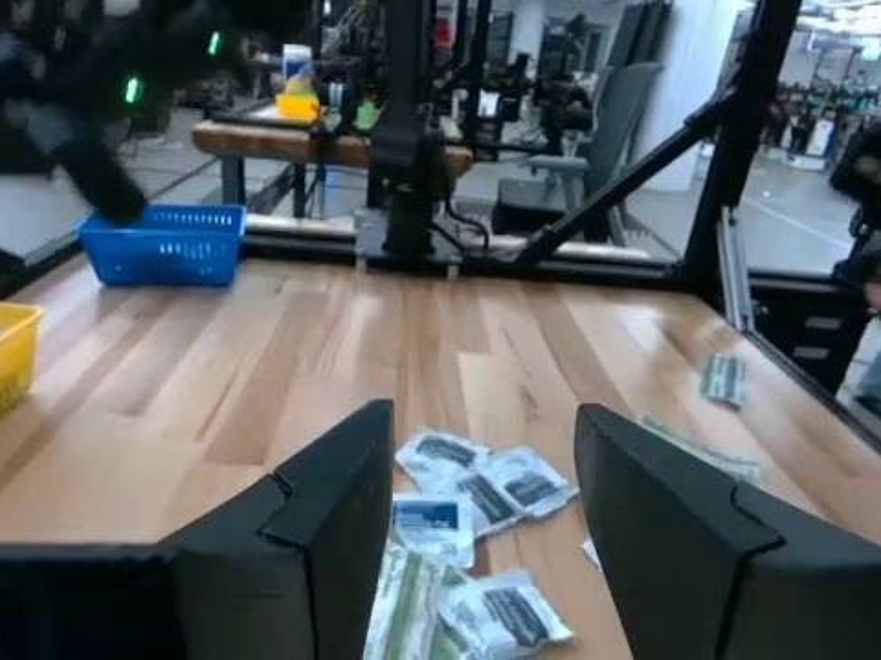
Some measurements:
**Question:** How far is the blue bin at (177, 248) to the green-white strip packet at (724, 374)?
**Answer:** approx 53.8 cm

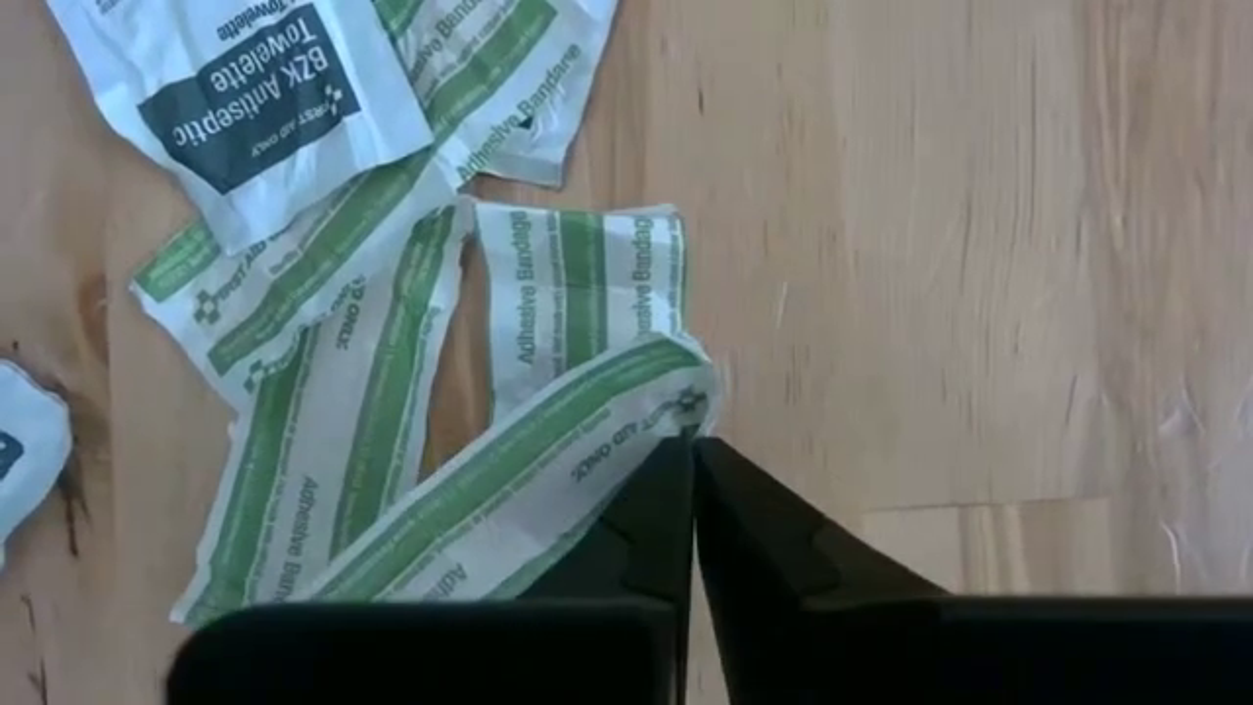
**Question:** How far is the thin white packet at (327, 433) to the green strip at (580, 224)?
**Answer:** approx 5.6 cm

